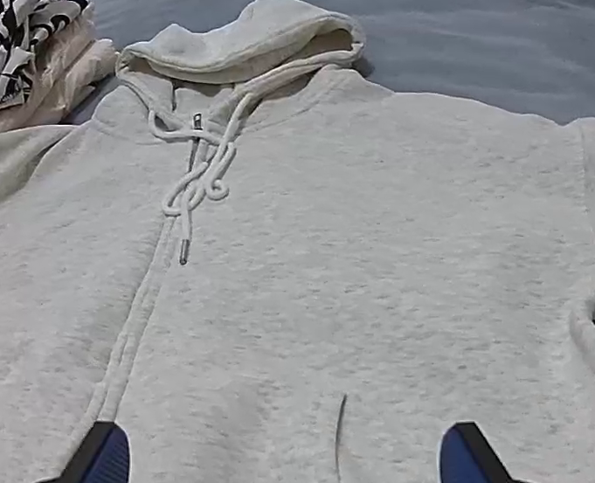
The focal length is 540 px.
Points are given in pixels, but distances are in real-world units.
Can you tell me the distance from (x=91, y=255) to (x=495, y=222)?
0.308 meters

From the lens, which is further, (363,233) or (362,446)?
(363,233)

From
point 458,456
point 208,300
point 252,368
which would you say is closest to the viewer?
point 458,456

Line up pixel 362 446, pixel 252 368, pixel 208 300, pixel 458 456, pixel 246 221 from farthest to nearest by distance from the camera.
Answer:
pixel 246 221 → pixel 208 300 → pixel 252 368 → pixel 362 446 → pixel 458 456

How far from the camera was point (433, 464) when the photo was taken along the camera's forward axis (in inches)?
9.34

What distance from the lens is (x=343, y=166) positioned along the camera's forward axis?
1.374 ft

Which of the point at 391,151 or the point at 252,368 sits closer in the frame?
the point at 252,368

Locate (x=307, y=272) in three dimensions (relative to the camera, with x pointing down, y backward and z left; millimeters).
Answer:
(20, -346, -7)

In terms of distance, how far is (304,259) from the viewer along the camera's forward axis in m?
0.355

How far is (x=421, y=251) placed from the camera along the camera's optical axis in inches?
13.33

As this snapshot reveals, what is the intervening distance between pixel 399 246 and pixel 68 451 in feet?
0.775

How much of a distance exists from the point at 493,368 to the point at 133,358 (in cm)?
21.5

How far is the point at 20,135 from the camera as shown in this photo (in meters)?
0.505

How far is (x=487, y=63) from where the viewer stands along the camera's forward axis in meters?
0.516

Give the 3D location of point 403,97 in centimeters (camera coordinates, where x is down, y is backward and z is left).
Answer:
(-13.2, -47.2, -9.6)

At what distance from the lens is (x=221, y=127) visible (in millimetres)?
489

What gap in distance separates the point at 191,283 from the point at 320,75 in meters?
0.256

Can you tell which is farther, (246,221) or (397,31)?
(397,31)

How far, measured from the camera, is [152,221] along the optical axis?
423 mm

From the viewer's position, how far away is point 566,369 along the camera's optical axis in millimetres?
257

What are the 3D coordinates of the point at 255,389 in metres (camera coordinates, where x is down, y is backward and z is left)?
(0.081, -0.286, 0.023)

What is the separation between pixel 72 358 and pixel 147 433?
0.089 meters

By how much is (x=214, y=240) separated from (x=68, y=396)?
15.5 cm
